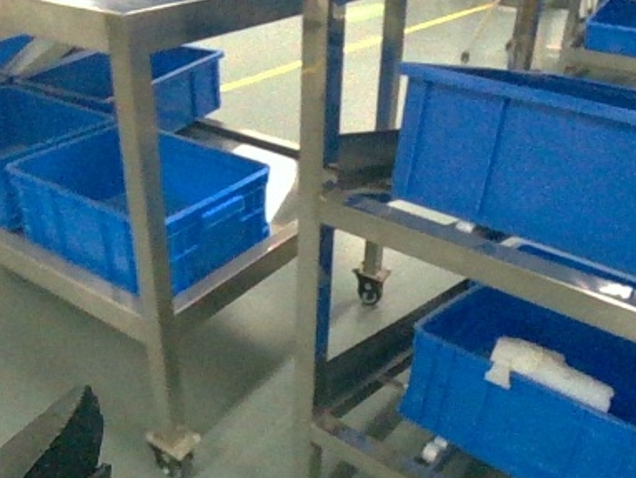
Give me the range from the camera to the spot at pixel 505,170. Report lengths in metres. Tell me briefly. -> Depth: 0.781 m.
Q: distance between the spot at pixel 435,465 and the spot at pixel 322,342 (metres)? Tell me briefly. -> approx 0.260 m
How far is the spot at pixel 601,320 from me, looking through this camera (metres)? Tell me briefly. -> It's about 0.699 m away.
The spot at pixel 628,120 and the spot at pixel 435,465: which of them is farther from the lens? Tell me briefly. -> The spot at pixel 435,465, by depth.
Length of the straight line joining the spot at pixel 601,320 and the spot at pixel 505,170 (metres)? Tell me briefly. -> Best guess: 0.201 m.
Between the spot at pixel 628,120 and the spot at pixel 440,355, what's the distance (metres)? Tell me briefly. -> Roughly 0.477 m in a straight line.
